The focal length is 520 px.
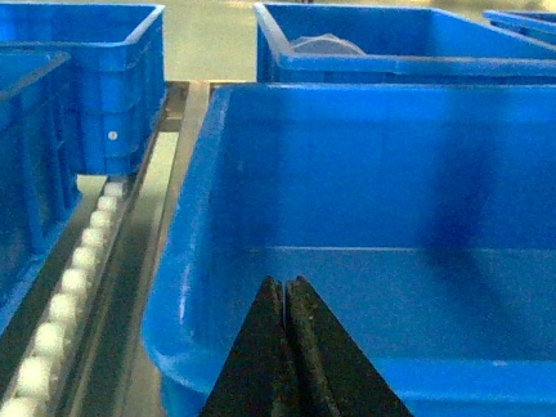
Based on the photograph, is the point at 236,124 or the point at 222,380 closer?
the point at 222,380

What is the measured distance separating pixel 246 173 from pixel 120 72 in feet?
0.735

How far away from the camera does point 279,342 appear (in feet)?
0.271

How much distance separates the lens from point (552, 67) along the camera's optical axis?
55.6 centimetres

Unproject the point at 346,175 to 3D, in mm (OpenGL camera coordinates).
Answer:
(60, 30, -463)

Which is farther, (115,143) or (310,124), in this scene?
(115,143)

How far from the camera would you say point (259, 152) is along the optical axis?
0.445m

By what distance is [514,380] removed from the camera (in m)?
0.148

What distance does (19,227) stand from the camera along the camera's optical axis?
16.63 inches

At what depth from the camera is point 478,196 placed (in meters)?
0.485

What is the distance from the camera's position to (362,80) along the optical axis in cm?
53.6

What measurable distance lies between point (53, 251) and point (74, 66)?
7.99 inches

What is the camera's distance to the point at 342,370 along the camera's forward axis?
7.9cm

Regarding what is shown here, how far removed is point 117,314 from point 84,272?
71 mm

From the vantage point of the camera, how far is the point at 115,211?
583mm

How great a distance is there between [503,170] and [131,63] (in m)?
0.419

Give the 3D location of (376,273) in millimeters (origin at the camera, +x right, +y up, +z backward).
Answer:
(86, -57, -470)

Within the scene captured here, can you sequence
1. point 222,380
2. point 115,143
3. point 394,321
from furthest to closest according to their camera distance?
point 115,143 → point 394,321 → point 222,380

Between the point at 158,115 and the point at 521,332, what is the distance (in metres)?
0.638

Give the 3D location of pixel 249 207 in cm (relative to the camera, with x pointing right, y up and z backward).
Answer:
(-2.7, 0.1, -47.0)

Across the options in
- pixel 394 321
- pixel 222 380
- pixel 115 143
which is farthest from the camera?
pixel 115 143

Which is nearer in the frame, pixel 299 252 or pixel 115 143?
pixel 299 252

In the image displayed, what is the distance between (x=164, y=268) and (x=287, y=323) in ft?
0.380
